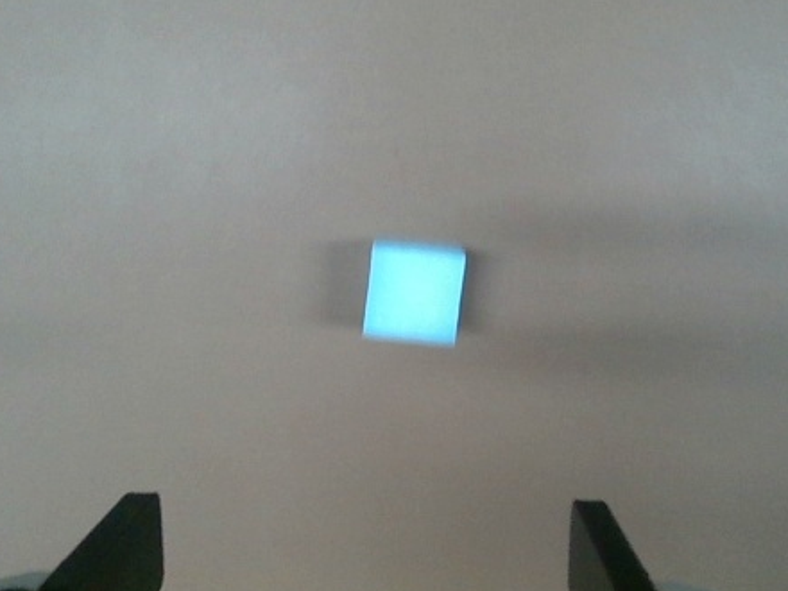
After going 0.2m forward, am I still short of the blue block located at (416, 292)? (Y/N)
Y
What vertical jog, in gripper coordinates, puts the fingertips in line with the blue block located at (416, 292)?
up: 0.026m
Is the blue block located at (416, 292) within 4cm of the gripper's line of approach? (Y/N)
Y
